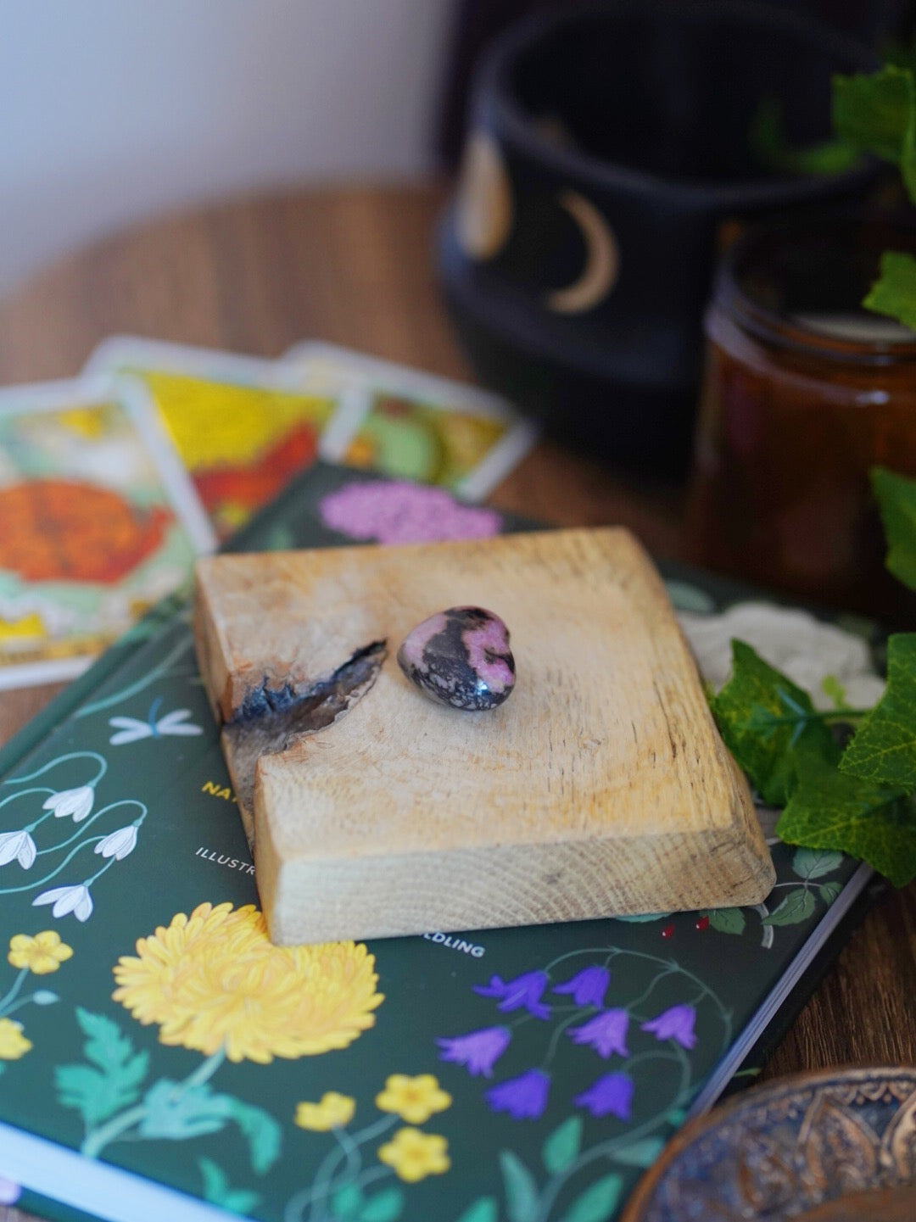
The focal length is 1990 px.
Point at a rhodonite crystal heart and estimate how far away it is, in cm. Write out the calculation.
Pixel: (460, 659)
Opposite edges: (404, 640), (514, 676)
Size in pixels = √((514 − 404)² + (676 − 640)²) = 116 px
Real size ≈ 2.3 cm
Depth = focal length × real size ÷ size in pixels = 1990 × 2.3 ÷ 116 = 39.5 cm
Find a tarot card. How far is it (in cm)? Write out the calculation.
Pixel: (414, 421)
Opposite edges: (284, 359), (516, 462)
Size in pixels = √((516 − 284)² + (462 − 359)²) = 254 px
Real size ≈ 7.3 cm
Depth = focal length × real size ÷ size in pixels = 1990 × 7.3 ÷ 254 = 57.2 cm
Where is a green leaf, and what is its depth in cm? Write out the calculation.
Pixel: (767, 723)
Opposite edges: (734, 640), (788, 795)
Size in pixels = √((788 − 734)² + (795 − 640)²) = 164 px
Real size ≈ 3.4 cm
Depth = focal length × real size ÷ size in pixels = 1990 × 3.4 ÷ 164 = 41.3 cm
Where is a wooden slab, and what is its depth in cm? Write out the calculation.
Pixel: (468, 778)
Opposite edges: (209, 686), (752, 808)
Size in pixels = √((752 − 209)² + (808 − 686)²) = 557 px
Real size ≈ 11.0 cm
Depth = focal length × real size ÷ size in pixels = 1990 × 11.0 ÷ 557 = 39.3 cm
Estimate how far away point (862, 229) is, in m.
0.492
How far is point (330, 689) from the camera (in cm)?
40.9
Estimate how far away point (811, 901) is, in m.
0.397
